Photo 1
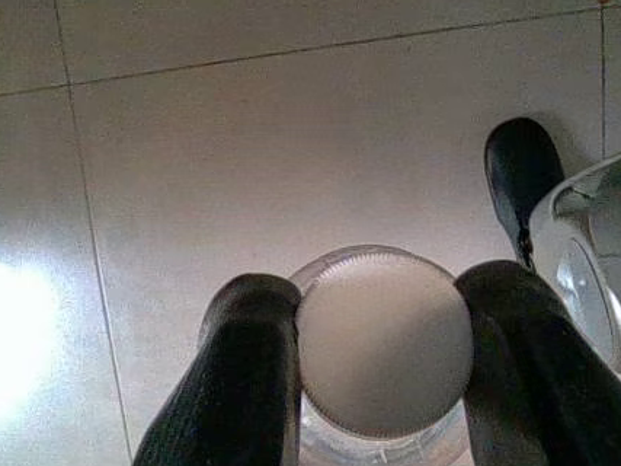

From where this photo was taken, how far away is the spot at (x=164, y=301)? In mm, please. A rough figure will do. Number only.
741
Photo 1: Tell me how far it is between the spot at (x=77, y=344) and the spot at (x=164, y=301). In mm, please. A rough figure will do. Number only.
138
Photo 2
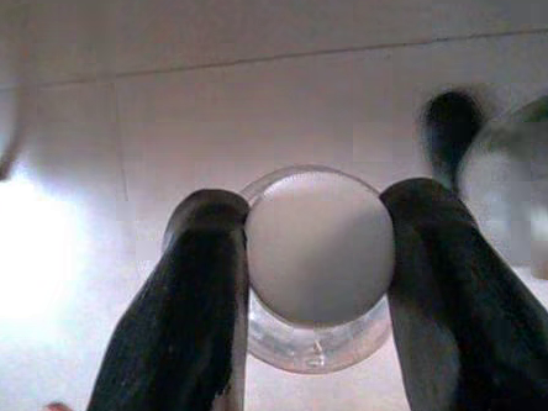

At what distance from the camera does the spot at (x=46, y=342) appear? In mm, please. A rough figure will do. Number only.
821
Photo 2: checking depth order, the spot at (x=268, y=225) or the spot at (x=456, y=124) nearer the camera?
spot at (x=268, y=225)
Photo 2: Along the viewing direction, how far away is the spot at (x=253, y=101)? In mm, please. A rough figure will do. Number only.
651
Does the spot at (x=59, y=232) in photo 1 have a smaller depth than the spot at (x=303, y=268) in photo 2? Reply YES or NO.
NO
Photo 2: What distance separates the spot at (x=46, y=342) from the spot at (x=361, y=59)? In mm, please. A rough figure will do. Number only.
655
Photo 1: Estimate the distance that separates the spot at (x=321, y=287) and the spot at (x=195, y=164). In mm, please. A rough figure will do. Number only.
628
